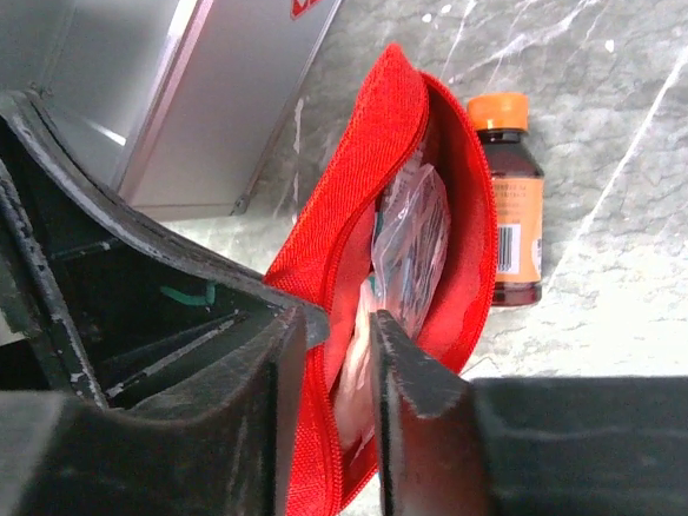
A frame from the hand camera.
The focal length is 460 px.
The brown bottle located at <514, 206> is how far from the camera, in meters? The camera is 0.21 m from the brown bottle located at <514, 206>.
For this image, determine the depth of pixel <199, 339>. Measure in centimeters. Pixel <199, 339> sits about 14 cm away.
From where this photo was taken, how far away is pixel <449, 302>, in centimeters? 19 cm, roughly.
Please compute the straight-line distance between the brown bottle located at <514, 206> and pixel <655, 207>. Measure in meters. Around 0.09 m.
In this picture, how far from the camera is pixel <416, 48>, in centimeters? The camera is 25 cm from pixel <416, 48>.
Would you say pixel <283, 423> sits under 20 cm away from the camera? yes
